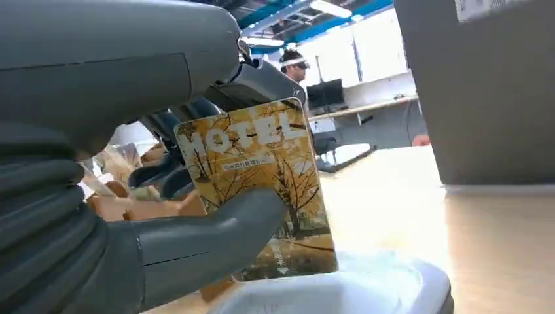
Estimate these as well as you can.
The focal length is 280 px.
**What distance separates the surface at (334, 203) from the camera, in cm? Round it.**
Maybe 30 cm.

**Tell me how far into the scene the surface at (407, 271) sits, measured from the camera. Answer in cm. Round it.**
The camera is 11 cm from the surface at (407, 271).

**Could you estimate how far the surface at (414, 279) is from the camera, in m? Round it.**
The camera is 0.10 m from the surface at (414, 279).

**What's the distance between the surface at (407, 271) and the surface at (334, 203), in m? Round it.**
The distance is about 0.19 m.

